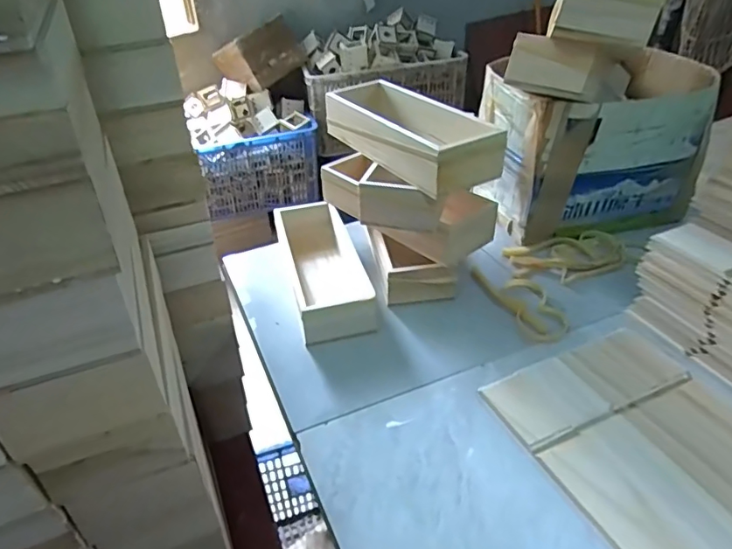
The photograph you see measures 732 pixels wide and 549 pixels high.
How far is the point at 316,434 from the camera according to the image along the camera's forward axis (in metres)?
0.583

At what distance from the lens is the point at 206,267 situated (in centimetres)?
69.0

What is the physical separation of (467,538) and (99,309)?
0.386 m

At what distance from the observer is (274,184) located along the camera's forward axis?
200.5 centimetres

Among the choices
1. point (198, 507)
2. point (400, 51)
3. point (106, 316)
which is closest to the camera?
point (106, 316)

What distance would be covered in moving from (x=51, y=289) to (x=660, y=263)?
66.4 centimetres

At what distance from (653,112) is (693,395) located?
396mm

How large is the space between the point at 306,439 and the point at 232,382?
28.0 cm

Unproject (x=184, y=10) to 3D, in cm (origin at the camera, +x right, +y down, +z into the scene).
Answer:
(-72.1, -105.0, 200.3)

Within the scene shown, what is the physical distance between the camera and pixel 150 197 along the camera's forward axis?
60.1 centimetres

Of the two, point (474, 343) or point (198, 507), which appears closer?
point (198, 507)

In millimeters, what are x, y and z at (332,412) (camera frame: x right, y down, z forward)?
(-40, 162, 607)

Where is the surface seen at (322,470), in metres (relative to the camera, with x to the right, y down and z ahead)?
(-0.047, 0.208, 0.547)

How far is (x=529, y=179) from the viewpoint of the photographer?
2.664ft

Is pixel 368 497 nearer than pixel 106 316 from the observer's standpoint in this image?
No

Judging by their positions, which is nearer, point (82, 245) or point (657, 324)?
point (82, 245)

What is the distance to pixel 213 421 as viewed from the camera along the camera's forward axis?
0.824 m

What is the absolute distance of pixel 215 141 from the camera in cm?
184.8

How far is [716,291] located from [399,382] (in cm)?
36.7

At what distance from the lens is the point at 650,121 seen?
771 mm

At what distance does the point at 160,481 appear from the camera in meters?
0.400

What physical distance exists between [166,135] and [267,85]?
1528 millimetres

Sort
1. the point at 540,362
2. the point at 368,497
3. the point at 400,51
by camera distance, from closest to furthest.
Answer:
the point at 368,497 → the point at 540,362 → the point at 400,51
